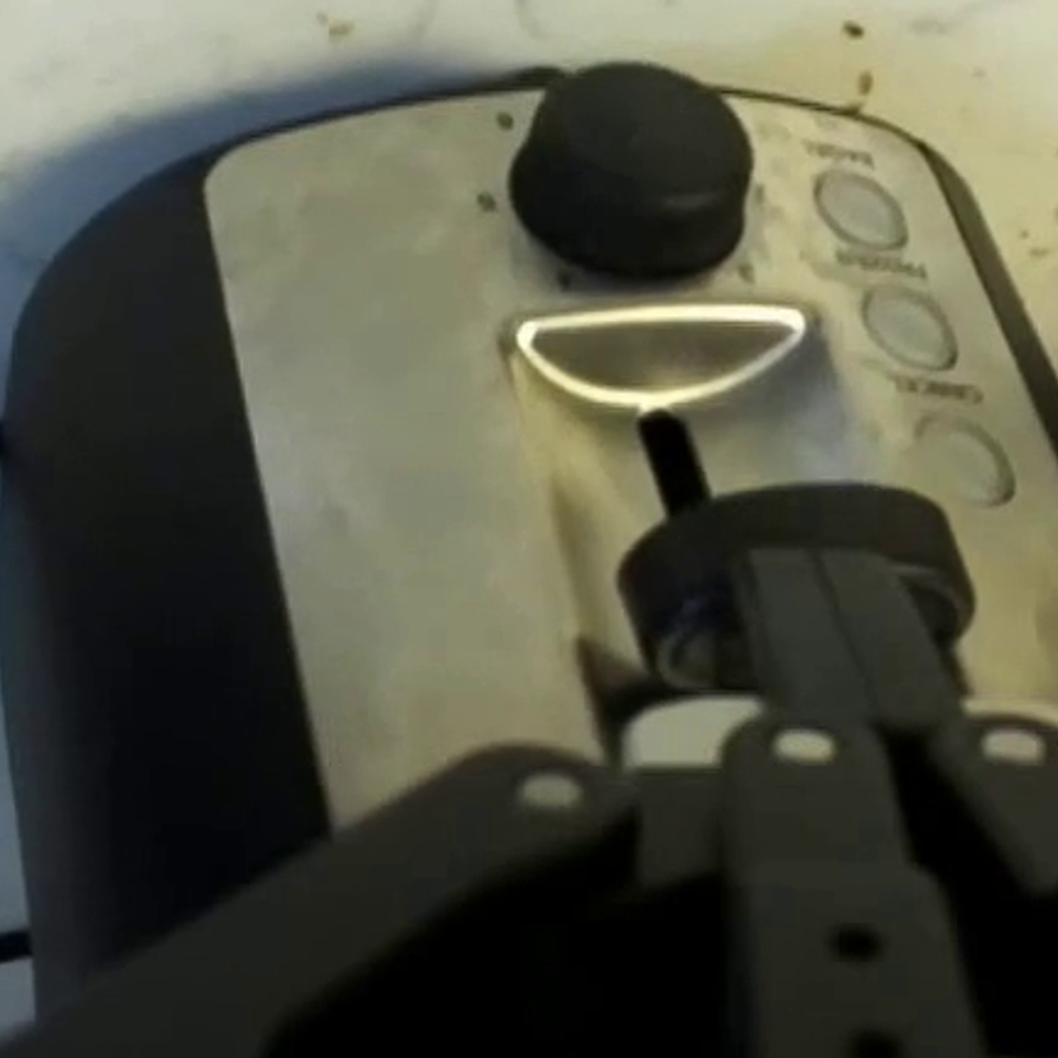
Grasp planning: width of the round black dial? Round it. Looks like 3 cm.
